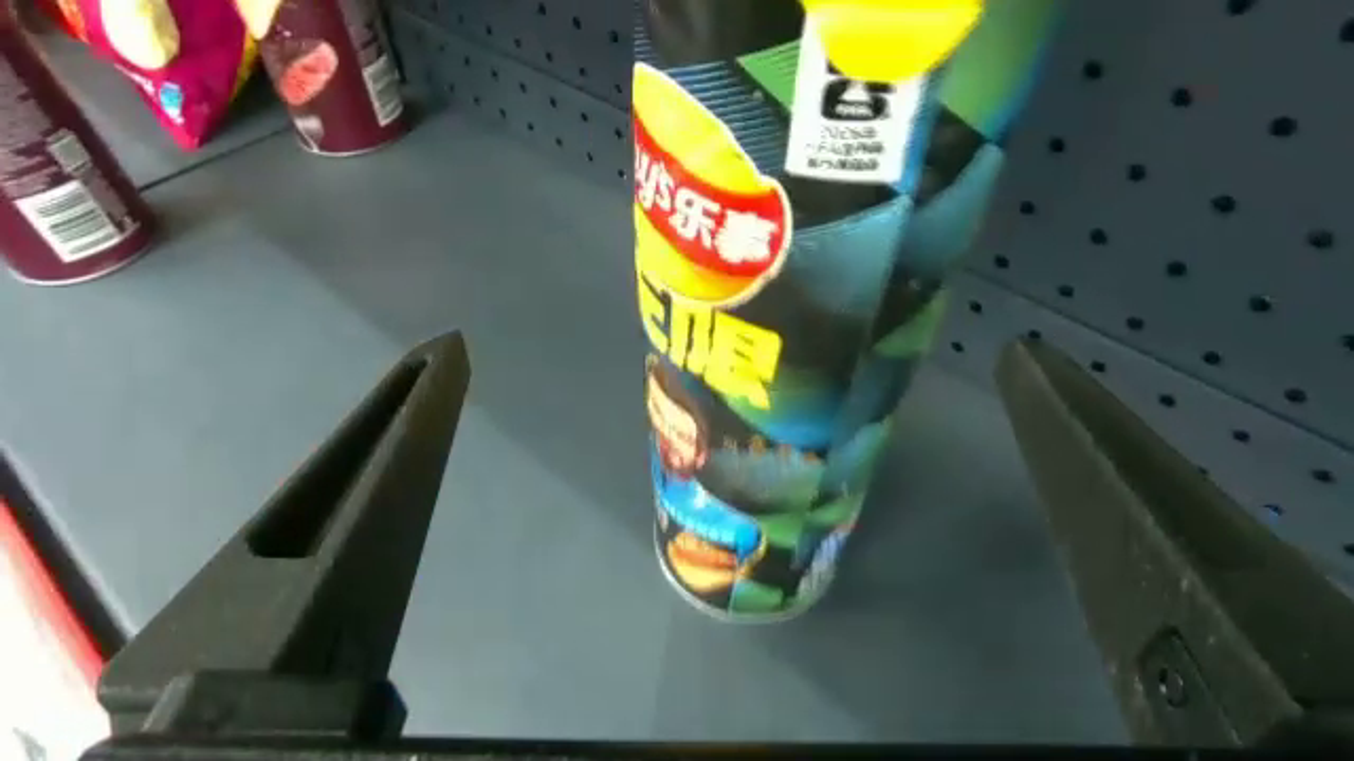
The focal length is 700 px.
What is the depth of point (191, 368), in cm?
29.9
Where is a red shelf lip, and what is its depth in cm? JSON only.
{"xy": [45, 595], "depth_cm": 23.6}
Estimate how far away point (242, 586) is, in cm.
7.3
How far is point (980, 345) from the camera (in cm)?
29.4
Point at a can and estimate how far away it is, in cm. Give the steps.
Position in the image: (322, 39)
Opposite edges: (275, 89), (387, 38)
Span in pixels = sqrt((387 - 275)**2 + (89 - 38)**2) = 123 px
True span ~ 6.6 cm
Distance = focal length * true span / span in pixels = 700 * 6.6 / 123 = 37.6 cm
